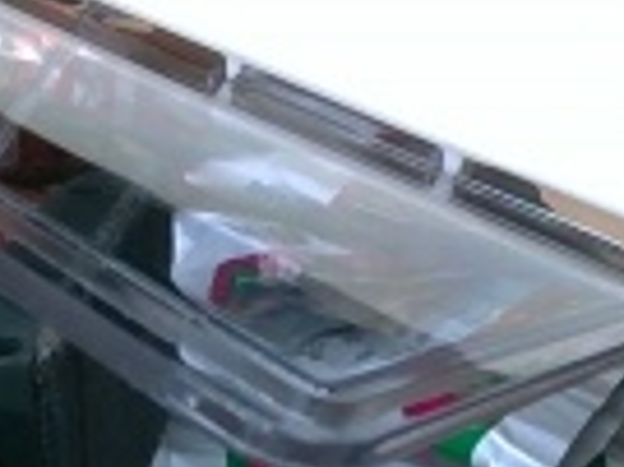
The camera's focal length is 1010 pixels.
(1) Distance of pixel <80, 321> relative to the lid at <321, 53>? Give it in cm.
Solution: 9.7 cm
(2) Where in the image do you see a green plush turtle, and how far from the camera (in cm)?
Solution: green plush turtle not visible
